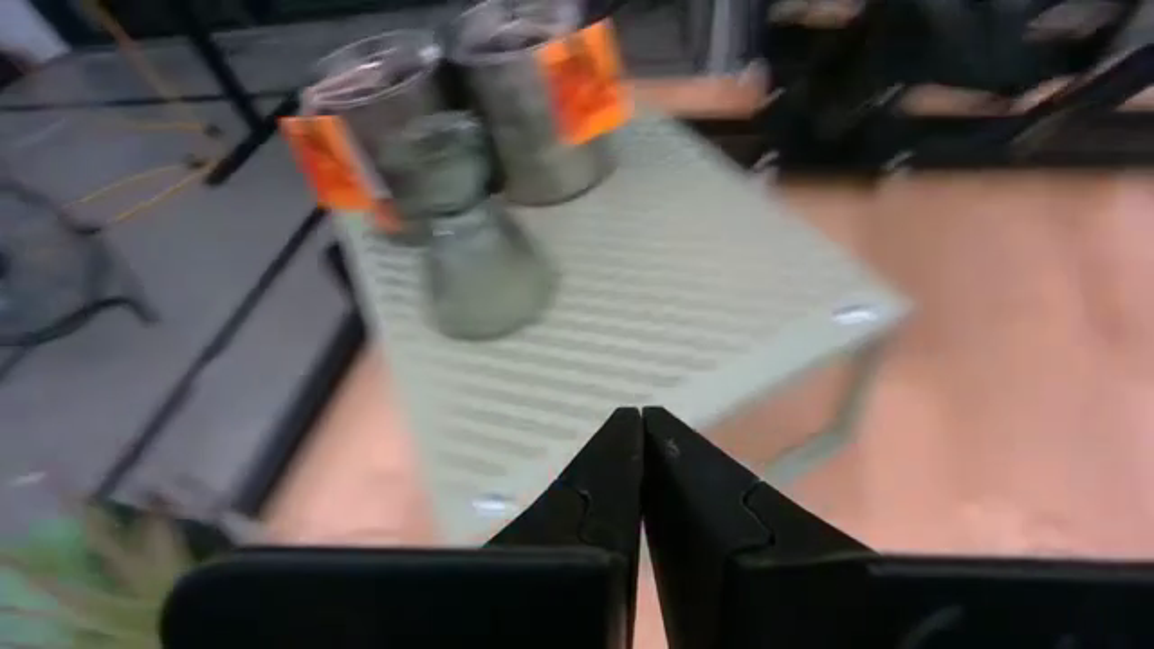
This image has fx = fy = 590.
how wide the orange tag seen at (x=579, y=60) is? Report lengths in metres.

0.04 m

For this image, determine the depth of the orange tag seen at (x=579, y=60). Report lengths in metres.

0.28 m

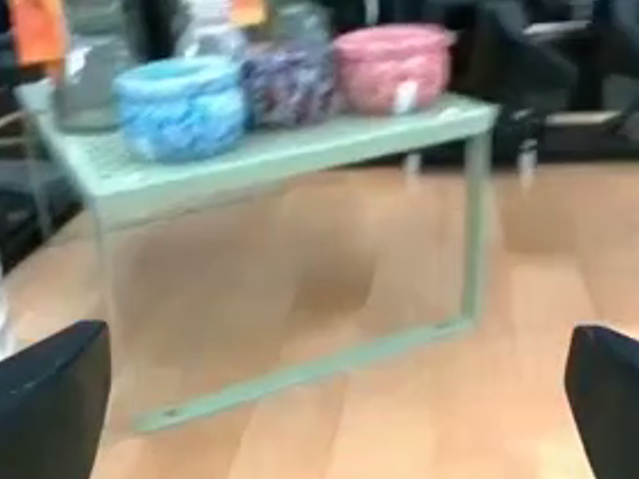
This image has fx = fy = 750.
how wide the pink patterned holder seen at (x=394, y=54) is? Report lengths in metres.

0.06 m

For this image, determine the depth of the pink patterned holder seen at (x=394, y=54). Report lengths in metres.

0.39 m

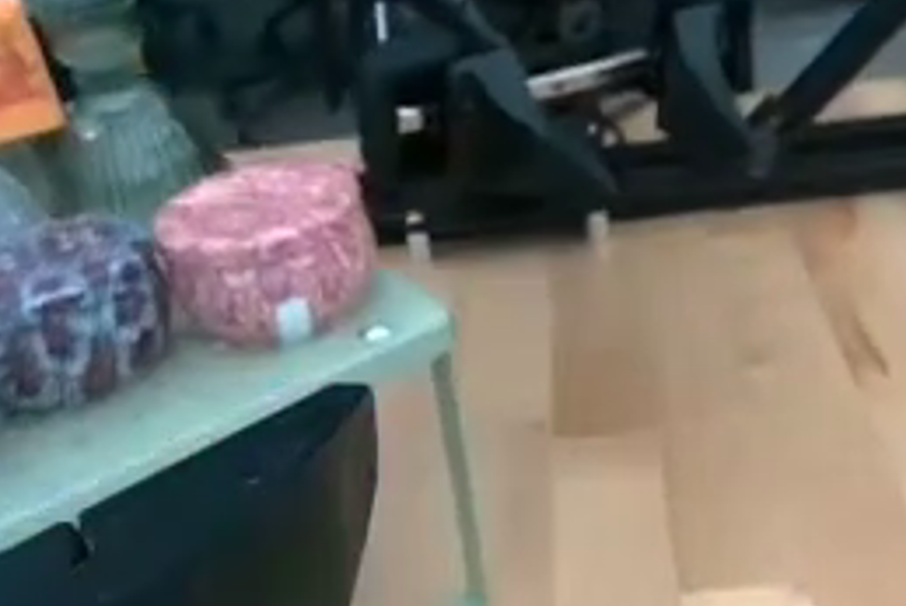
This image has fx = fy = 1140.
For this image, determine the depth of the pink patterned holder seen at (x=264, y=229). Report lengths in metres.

0.33 m

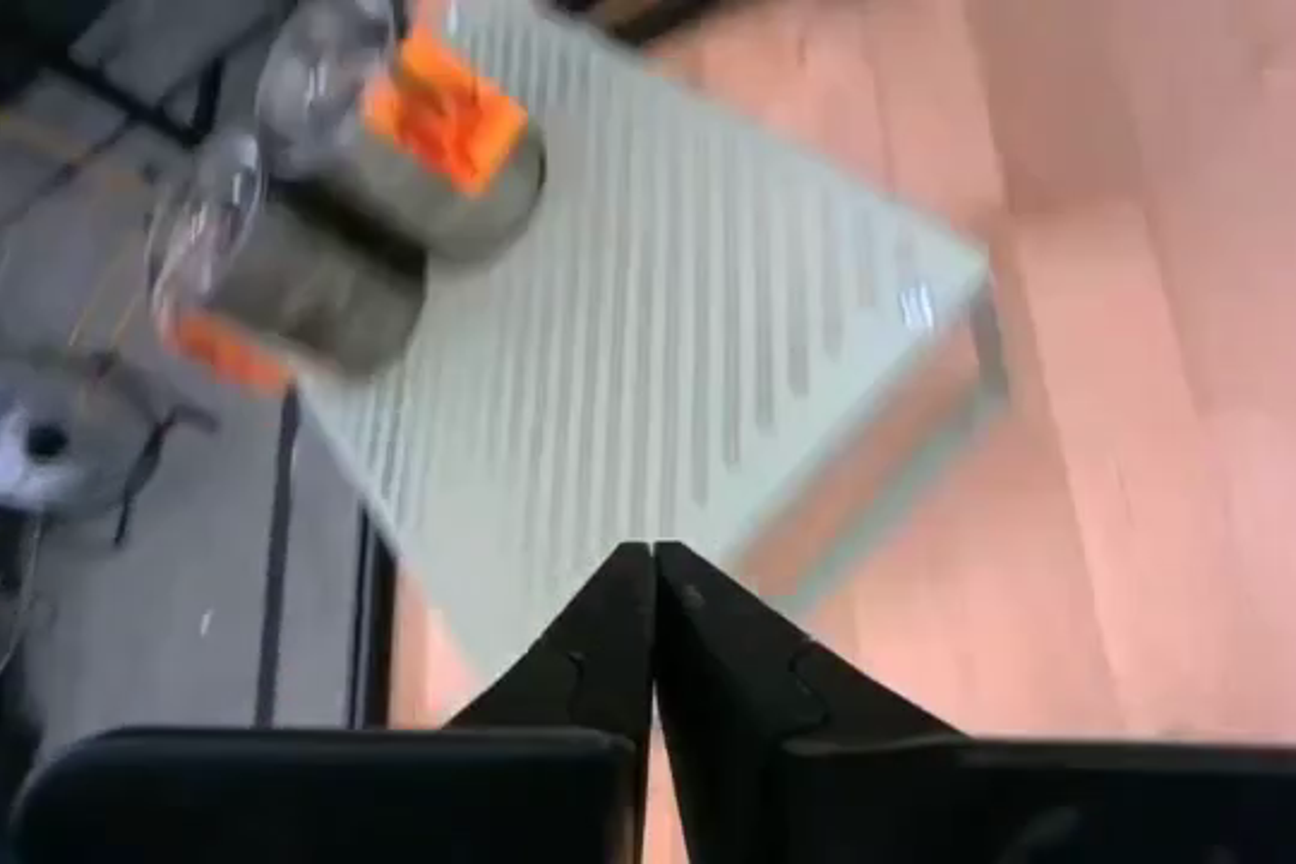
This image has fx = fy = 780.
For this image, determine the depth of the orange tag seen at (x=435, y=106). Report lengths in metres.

0.27 m

